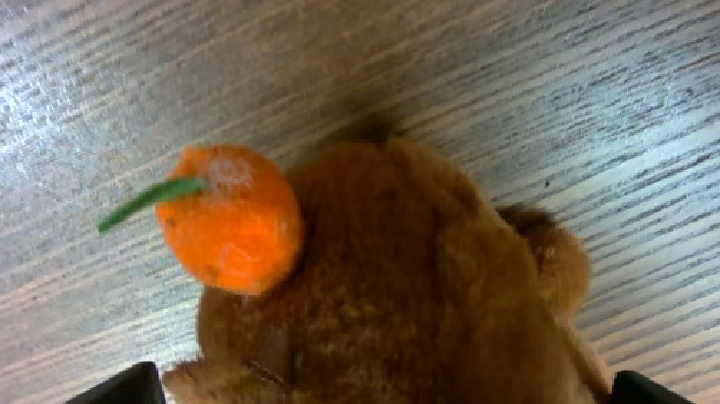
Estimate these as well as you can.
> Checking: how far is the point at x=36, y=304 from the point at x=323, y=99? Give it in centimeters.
9.6
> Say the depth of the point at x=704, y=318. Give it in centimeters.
13.8
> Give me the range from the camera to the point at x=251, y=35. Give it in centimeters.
9.7
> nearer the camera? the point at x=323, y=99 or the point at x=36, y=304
point at x=323, y=99
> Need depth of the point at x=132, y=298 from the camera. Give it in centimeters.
12.9
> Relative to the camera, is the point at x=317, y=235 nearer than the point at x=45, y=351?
Yes
